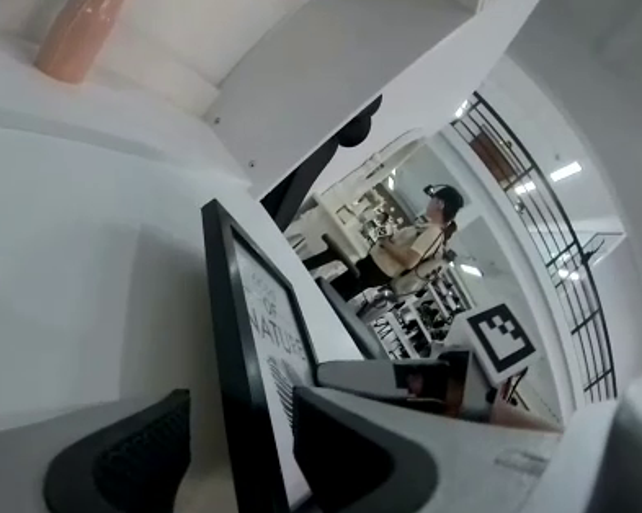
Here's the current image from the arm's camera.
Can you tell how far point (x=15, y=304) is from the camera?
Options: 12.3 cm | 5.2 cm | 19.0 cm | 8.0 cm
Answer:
5.2 cm
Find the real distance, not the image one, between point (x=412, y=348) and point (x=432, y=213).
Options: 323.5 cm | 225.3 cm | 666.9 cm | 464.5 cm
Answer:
323.5 cm
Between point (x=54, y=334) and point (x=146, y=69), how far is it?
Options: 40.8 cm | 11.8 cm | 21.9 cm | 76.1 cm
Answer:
40.8 cm
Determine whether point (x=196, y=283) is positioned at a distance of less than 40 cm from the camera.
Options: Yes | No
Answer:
Yes
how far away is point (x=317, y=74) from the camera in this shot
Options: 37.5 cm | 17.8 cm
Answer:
37.5 cm
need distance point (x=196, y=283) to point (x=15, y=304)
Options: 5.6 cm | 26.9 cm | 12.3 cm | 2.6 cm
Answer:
12.3 cm
